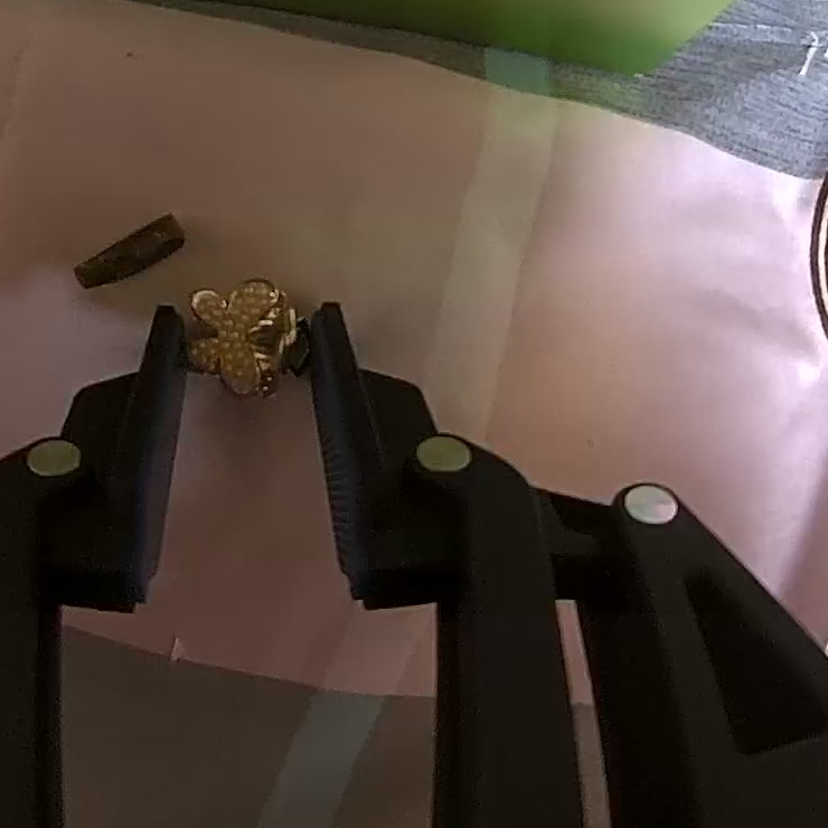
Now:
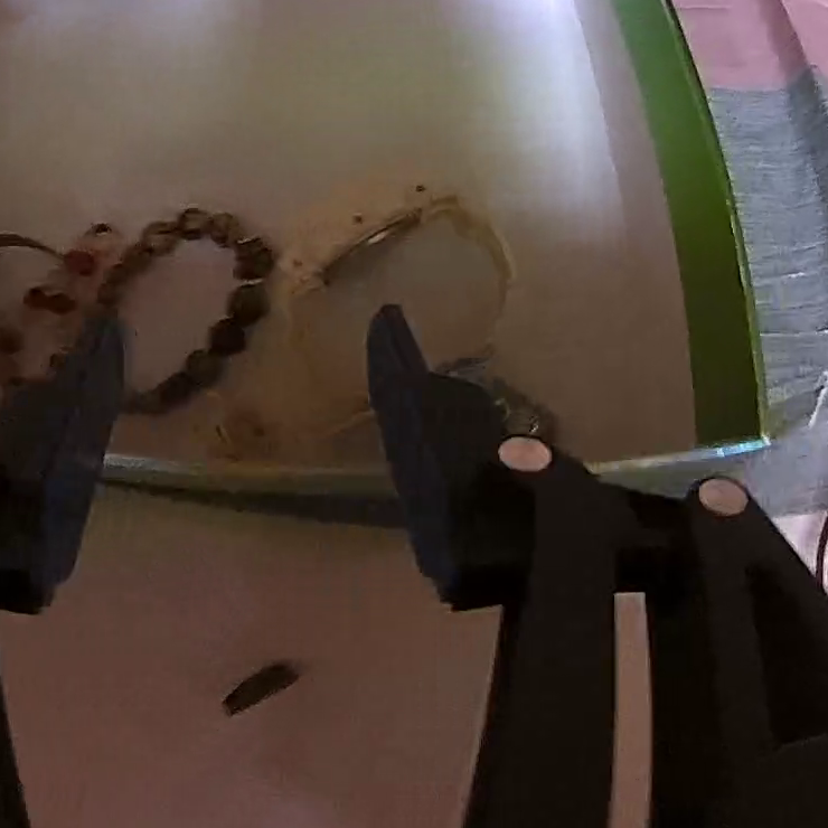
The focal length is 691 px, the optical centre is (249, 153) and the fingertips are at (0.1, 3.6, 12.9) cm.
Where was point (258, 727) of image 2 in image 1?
[131, 307]
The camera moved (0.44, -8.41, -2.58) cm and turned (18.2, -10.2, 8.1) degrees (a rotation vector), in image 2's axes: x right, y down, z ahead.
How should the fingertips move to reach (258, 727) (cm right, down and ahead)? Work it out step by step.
Same point in image 1: (131, 307)
Lens distortion: too large to triangulate
Depth ≈ 14.0 cm
Right of the camera ≈ 0.3 cm
Down from the camera ≈ 15.7 cm
Offset = (right, down, depth) − fingertips = (0.3, 15.7, 14.0) − (0.1, 3.6, 12.9) = (0.2, 12.1, 1.1) cm
Between the fingers? no
